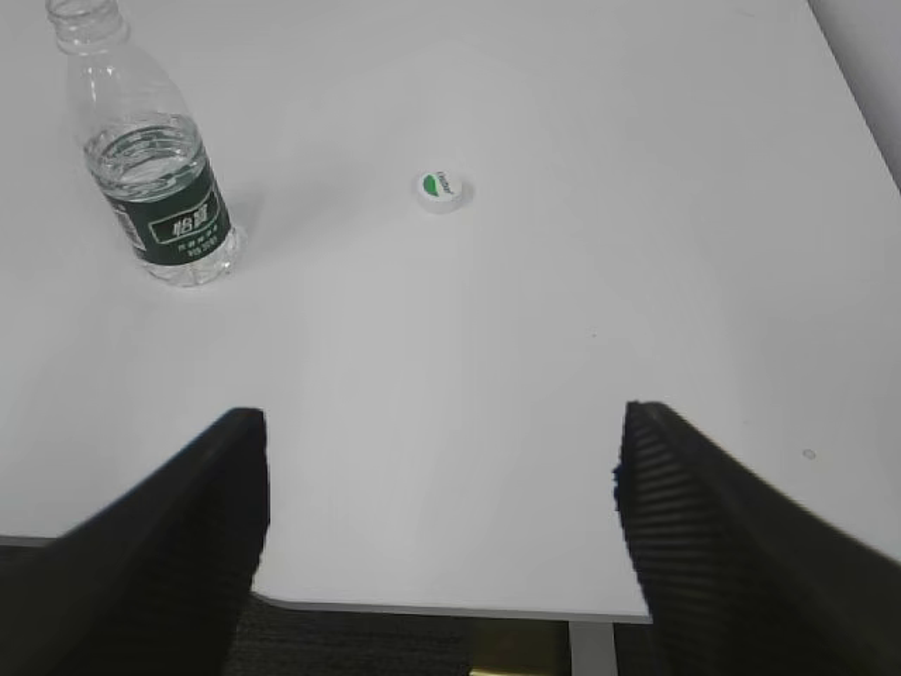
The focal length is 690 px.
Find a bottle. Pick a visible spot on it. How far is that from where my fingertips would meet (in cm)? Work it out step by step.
Where the fingertips would meet: pixel (447, 457), depth ~ 12.1 cm
Bottle: pixel (148, 161), depth ~ 35.3 cm
Ahead = object depth - fingertip depth = 35.3 - 12.1 = 23.2 cm
Right of the fingertips ~ -15.4 cm
Down from the fingertips ~ -10.2 cm
Total distance = sqrt(ahead**2 + right**2 + down**2) = sqrt(23.2**2 + (-15.4)**2 + (-10.2)**2) = 29.7 cm
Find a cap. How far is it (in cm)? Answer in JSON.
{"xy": [441, 189], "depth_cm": 45.9}
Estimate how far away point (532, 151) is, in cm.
50.0
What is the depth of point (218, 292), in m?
0.42
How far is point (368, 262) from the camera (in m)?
0.44
